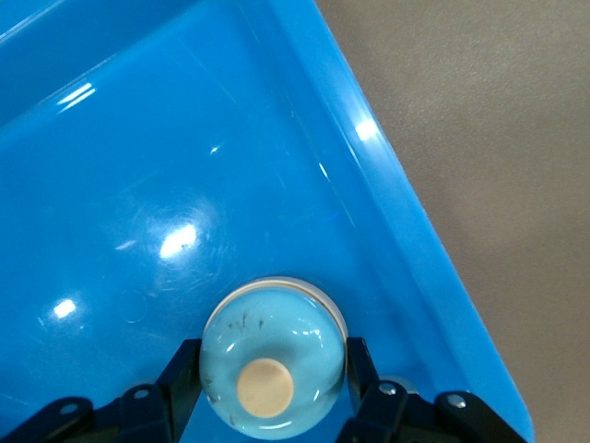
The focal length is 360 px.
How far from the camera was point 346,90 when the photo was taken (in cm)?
12.6

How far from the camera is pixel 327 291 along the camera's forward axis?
15.9cm

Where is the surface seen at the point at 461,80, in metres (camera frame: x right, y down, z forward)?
(0.070, -0.061, 0.151)

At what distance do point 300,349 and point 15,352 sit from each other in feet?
0.518

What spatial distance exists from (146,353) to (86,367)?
0.033 m

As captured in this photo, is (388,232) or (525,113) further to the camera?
(525,113)

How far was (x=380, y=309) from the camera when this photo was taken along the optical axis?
15.5 centimetres

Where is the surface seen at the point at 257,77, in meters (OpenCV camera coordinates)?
(-0.018, -0.065, 0.159)

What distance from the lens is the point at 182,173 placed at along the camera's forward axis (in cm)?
16.5

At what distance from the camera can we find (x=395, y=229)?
0.126m

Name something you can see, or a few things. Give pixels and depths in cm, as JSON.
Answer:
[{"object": "blue bell", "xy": [273, 355], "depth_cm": 11.8}]

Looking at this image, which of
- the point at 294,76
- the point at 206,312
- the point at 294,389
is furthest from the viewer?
the point at 206,312

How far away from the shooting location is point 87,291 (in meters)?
0.174

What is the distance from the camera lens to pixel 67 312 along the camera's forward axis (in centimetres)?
17.6

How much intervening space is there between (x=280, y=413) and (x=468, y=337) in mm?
70

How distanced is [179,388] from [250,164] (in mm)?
94

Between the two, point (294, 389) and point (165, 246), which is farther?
point (165, 246)

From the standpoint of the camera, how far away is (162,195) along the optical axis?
0.547ft
